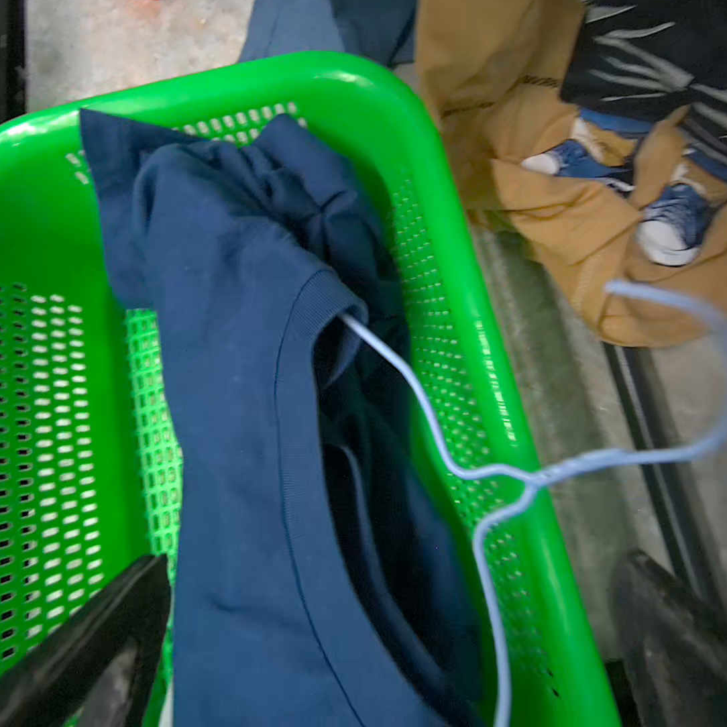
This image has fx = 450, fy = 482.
- In this image, is the green basket at pixel (41, 457) less than 170 mm from the tips of the fingers? Yes or no?
= no
